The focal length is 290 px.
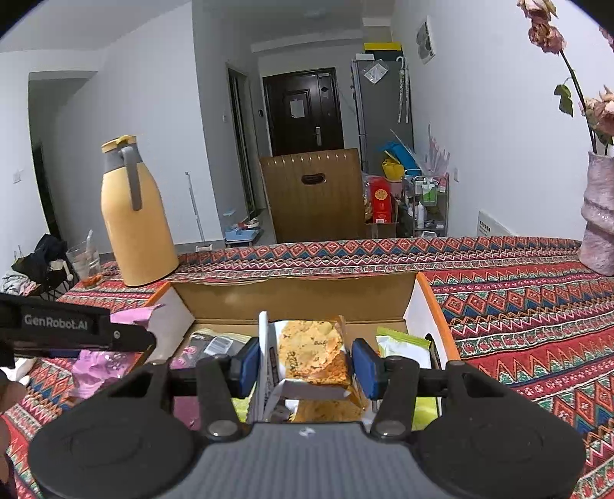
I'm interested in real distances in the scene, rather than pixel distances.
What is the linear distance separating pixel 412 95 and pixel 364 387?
9.668ft

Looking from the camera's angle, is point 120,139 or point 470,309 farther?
point 120,139

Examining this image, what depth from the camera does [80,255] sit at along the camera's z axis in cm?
51.7

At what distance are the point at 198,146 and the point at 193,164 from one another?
0.18 m

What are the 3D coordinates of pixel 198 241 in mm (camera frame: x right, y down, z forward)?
(-1151, -370, 2846)

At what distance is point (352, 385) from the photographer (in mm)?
116

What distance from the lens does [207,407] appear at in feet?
0.21

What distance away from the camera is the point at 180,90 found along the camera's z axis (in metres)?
2.10

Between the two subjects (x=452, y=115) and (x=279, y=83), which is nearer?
(x=452, y=115)

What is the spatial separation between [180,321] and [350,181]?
0.90 m

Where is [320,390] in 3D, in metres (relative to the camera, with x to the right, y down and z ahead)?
(0.005, 0.048, 0.114)

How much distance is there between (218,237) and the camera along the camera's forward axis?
280.7cm

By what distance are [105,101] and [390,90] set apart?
3073mm

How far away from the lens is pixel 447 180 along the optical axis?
1.71 metres

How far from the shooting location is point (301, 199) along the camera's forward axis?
3.487ft

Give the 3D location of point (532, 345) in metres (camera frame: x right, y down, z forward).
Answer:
(0.267, 0.082, 0.256)

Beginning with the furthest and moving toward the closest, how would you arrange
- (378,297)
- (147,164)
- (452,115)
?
(147,164), (452,115), (378,297)

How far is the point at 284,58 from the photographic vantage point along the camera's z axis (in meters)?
3.54

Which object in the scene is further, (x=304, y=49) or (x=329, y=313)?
(x=304, y=49)

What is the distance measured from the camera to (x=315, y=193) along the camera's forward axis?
3.487 feet

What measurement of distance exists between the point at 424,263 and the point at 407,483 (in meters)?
0.47

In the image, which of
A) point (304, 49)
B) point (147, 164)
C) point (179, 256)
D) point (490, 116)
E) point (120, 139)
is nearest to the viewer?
point (120, 139)

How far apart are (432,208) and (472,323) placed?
5.593 ft
